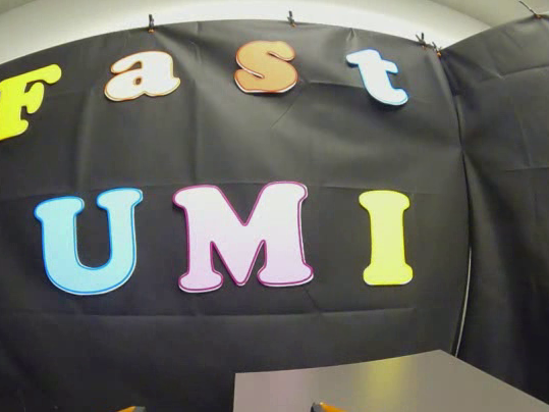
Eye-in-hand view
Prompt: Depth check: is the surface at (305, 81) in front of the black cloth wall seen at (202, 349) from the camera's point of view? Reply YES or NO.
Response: NO.

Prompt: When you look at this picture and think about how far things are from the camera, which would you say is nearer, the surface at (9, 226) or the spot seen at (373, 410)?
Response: The spot seen at (373, 410).

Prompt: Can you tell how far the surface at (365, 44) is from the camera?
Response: 1122 millimeters.

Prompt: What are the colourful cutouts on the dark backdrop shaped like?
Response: They are shaped like letters of the alphabet.

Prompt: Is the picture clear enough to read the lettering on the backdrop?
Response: Yes, the lettering is clear and well lit enough to read easily.

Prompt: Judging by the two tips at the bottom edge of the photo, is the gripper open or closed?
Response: It is open.

